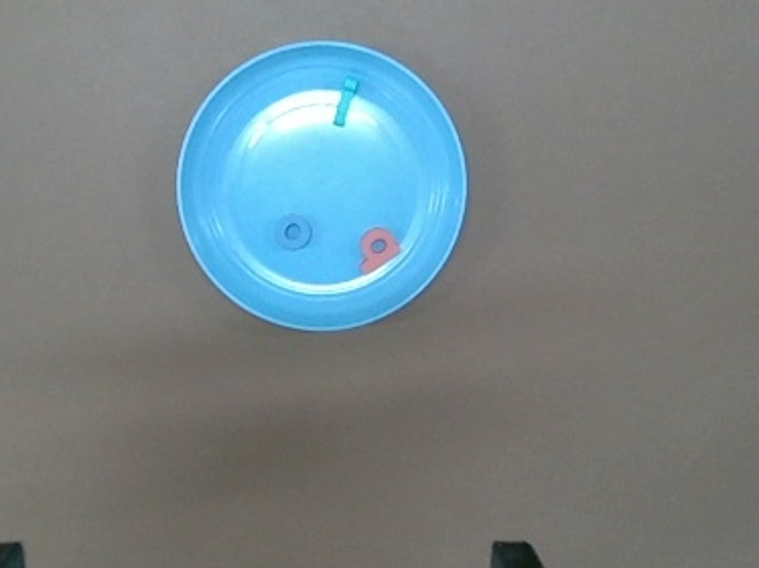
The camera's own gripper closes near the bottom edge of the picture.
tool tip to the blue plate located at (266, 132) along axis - 399 millimetres
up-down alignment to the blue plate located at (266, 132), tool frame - up 118 millimetres
